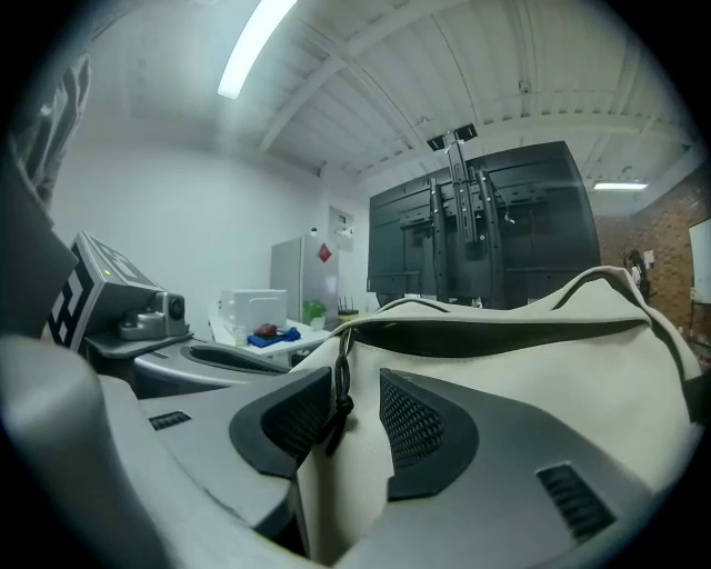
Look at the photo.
Give me the range from the camera to the spot at pixel (417, 239). Give it in centimeters. A rough figure will do. Leave out the unit. 88
Can you tell if the spot at pixel (257, 240) is more than 100 cm away from the camera? Yes.
Which is closer: the spot at pixel (341, 308), the spot at pixel (486, 291)? spot at pixel (486, 291)
